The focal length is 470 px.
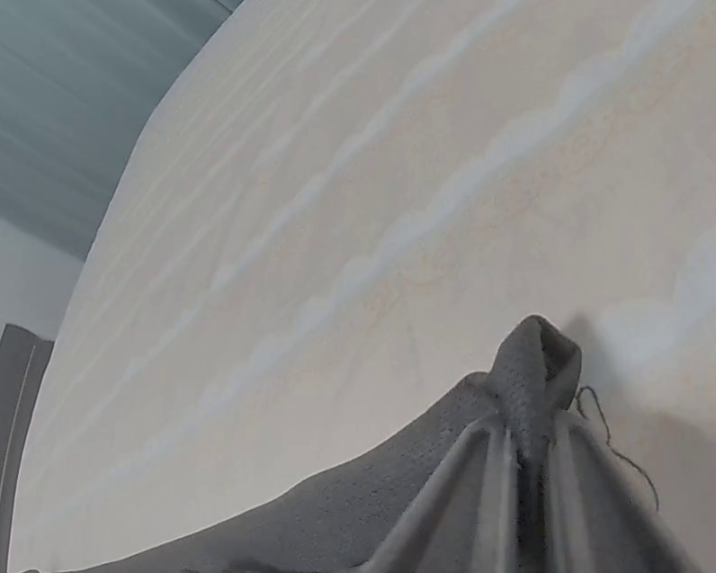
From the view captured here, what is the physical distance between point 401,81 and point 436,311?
5.04 inches

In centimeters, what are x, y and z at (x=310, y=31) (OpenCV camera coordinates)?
(-5.3, -21.9, 38.4)

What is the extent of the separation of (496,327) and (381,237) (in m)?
0.068

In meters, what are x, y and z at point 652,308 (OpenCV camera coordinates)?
(0.062, 0.007, 0.087)

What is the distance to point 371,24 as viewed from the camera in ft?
0.915

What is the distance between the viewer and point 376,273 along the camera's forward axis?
0.169 meters

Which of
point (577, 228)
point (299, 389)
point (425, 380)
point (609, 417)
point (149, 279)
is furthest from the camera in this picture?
point (149, 279)

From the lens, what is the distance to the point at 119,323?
48.0 centimetres

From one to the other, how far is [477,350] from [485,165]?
0.061 meters

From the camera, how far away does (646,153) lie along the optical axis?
98 millimetres

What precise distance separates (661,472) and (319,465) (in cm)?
10.9

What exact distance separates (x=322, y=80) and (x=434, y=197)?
18.2 cm

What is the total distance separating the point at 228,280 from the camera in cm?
28.0

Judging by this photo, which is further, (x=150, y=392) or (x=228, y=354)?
(x=150, y=392)

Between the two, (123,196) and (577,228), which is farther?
(123,196)

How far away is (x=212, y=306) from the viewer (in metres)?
0.284

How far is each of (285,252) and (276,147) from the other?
0.107m

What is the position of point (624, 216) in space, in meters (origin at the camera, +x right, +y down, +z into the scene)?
(0.063, -0.015, 0.099)

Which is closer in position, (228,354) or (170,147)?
(228,354)

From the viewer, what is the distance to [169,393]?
0.293 meters

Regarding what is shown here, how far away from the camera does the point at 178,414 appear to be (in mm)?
270

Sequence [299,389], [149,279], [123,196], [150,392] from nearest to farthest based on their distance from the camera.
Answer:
[299,389] → [150,392] → [149,279] → [123,196]

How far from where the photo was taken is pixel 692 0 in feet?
0.317
